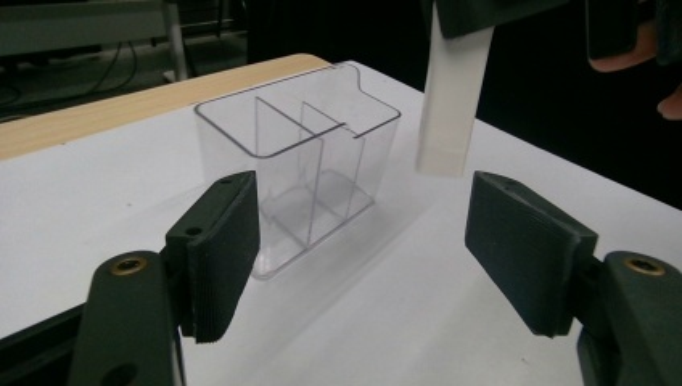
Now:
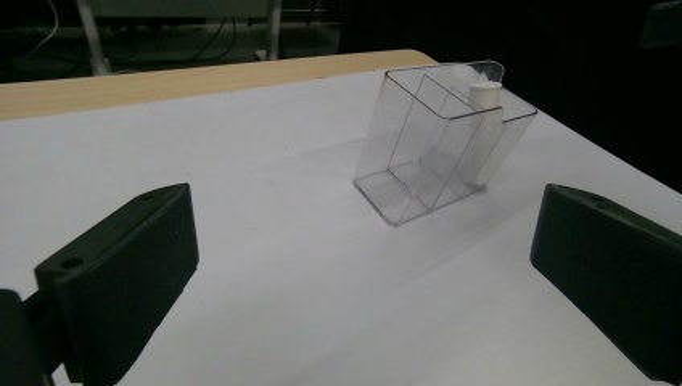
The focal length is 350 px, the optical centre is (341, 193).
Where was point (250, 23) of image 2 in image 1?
[153, 43]
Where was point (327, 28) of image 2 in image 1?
[238, 37]
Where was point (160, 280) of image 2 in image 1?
on the gripper
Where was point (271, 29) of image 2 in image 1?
[173, 48]
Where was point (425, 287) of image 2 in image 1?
[299, 351]
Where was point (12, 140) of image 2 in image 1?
out of view
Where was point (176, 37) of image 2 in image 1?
[68, 71]
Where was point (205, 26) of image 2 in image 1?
[101, 54]
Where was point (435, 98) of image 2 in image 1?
[274, 123]
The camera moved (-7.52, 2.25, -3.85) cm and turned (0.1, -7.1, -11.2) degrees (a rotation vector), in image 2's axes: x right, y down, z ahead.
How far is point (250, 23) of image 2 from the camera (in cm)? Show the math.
Same point in image 1: (153, 43)
Lens distortion: small
Corrected for the turn = (153, 43) rotated by (-0.1, 7.1, 11.2) degrees = (236, 23)
Disparity in x = 236 - 250 = -14 px
Pixels from centre = 236 - 341 = -105 px
Depth = (focal length * move right - pixels from centre * move ahead) / disparity = (350 * (-7.52) - (-105) * (-3.85)) / (-14) = (-2632 - 404.25) / (-14) = -3036.25 / (-14) = 216.9 cm
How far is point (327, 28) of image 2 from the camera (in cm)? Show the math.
Same point in image 1: (238, 37)
Lens distortion: small
Corrected for the turn = (238, 37) rotated by (-0.1, 7.1, 11.2) degrees = (315, 29)
Disparity in x = 315 - 327 = -12 px
Pixels from centre = 315 - 341 = -26 px
Depth = (focal length * move right - pixels from centre * move ahead) / disparity = (350 * (-7.52) - (-26) * (-3.85)) / (-12) = (-2632 - 100.1) / (-12) = -2732.1 / (-12) = 227.7 cm
